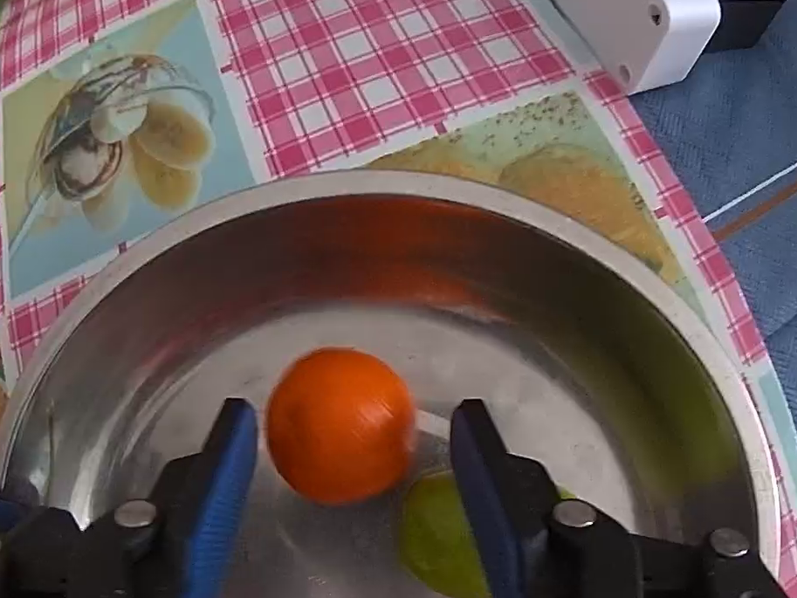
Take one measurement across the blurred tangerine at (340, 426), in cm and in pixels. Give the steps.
Physical size ≈ 3.9 cm
Endpoints: (340, 347), (340, 504)
Apparent size = 504 - 347 = 157 px
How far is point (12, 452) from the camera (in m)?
0.137
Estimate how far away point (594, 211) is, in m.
0.168
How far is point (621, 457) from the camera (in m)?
0.139
